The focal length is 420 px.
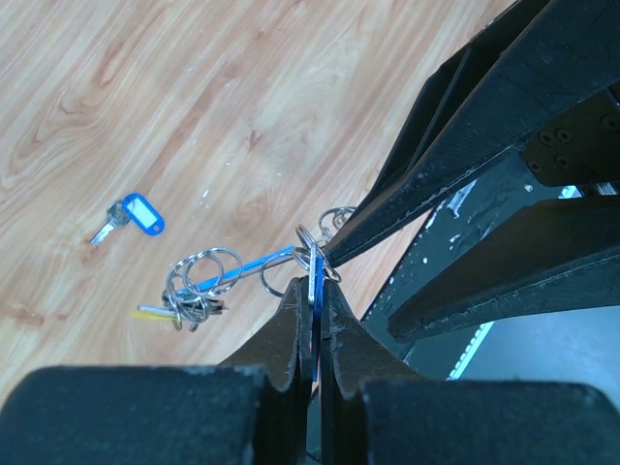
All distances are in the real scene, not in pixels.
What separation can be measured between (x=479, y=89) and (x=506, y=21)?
0.039 meters

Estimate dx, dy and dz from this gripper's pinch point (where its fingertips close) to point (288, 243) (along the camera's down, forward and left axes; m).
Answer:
(-0.007, 0.297, 0.025)

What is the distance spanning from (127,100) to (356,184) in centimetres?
25.1

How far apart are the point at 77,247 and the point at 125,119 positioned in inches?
5.37

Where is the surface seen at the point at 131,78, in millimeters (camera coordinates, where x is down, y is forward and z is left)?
(-155, 426, 180)

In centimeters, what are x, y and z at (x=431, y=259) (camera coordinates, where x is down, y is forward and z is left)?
(3.0, 46.4, -13.6)

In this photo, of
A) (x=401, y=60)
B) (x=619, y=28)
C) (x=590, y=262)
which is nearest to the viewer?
(x=619, y=28)

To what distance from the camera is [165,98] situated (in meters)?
0.430

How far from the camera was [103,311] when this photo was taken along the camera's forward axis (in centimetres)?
42.2

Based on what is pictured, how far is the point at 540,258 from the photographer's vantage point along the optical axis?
0.378 ft

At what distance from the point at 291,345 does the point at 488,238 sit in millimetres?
90

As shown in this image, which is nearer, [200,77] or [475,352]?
[200,77]

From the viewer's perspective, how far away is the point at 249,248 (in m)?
0.441

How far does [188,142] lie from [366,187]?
0.633ft

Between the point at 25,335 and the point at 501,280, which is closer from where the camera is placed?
the point at 501,280

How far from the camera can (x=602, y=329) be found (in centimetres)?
49.1

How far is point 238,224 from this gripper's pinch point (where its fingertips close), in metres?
0.301

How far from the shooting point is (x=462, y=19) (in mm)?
472

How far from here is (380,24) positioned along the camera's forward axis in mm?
460

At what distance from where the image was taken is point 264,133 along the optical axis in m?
0.443

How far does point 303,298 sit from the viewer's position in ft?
0.391

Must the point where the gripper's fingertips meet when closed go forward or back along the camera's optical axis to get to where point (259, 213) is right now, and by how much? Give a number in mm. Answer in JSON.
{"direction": "forward", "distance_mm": 293}

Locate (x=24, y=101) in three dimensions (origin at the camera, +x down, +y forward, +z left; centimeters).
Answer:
(-12.9, 41.3, 27.9)

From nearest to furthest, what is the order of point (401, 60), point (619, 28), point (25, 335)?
1. point (619, 28)
2. point (25, 335)
3. point (401, 60)

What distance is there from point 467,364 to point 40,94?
52.9 centimetres

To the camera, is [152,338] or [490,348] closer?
[152,338]

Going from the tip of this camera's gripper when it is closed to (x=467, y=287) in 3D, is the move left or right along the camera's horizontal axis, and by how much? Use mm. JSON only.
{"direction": "right", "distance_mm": 47}
